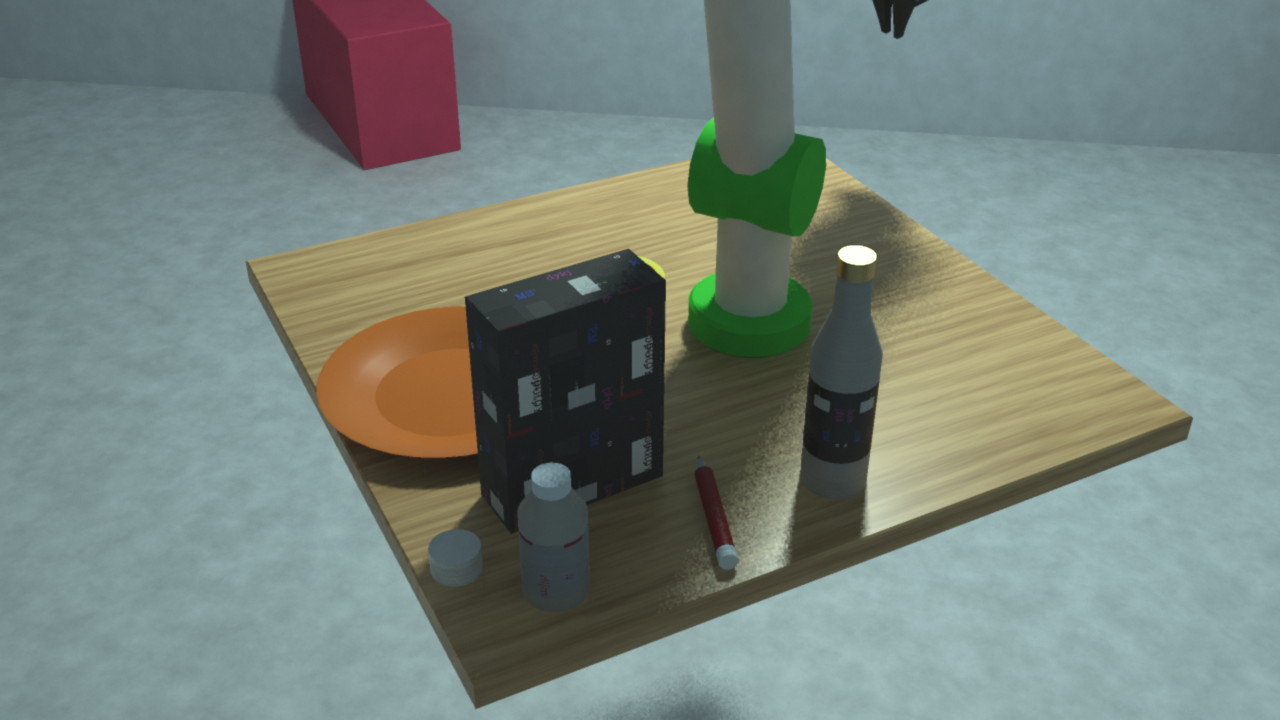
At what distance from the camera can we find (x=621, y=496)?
1.191 meters

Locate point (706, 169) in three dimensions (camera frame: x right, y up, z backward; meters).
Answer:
(0.064, 0.183, -1.290)

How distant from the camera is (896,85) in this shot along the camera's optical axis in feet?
12.145

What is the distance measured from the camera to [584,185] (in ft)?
5.526

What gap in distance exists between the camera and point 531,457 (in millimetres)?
1116

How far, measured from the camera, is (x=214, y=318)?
9.733ft

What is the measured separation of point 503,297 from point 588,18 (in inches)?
109.84

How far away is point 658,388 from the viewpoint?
1154mm

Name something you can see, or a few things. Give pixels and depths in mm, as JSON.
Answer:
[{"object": "box", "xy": [569, 379], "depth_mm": 1095}, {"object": "bottle", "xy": [843, 384], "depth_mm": 1119}]

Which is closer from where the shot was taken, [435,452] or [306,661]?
[435,452]

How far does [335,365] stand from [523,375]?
1.081 feet

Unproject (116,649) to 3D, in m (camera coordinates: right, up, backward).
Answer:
(-0.840, -0.464, -2.158)

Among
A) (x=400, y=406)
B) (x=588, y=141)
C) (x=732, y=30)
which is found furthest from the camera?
(x=588, y=141)

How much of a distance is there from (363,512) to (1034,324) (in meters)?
1.401

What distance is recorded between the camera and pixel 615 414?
114.2 cm

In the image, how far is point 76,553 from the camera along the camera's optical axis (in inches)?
92.22

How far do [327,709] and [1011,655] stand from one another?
107.9 cm

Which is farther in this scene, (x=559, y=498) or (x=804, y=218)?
(x=804, y=218)
